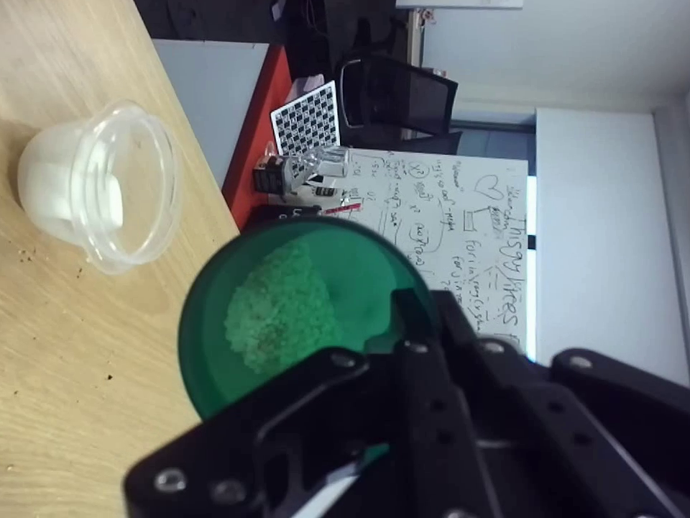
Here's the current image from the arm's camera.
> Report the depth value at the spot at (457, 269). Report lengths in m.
1.613m
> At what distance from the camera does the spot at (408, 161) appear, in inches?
72.2in
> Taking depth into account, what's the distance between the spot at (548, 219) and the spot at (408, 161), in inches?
121.1in
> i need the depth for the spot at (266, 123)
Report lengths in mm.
1403mm
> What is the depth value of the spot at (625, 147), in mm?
4763mm
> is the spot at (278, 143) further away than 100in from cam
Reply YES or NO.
NO
